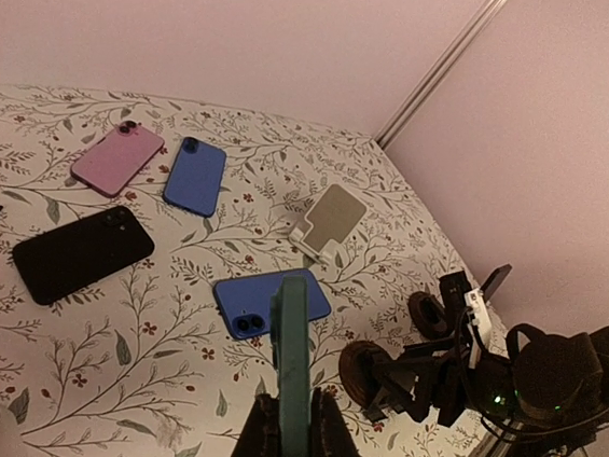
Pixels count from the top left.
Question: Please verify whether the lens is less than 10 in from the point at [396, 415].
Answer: nope

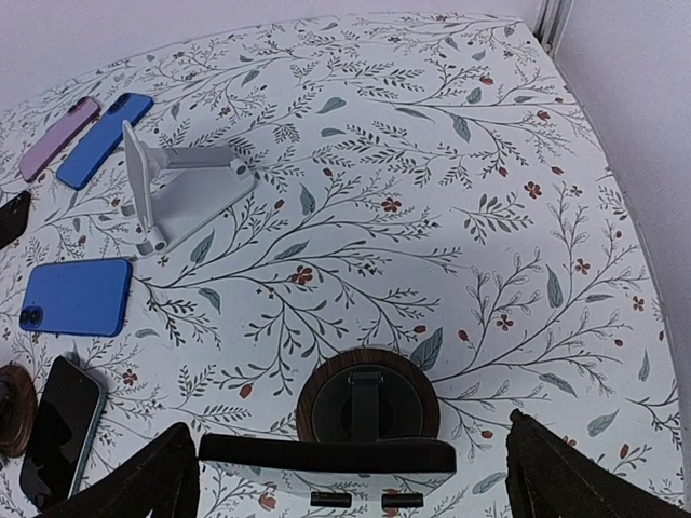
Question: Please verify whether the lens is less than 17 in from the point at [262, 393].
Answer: yep

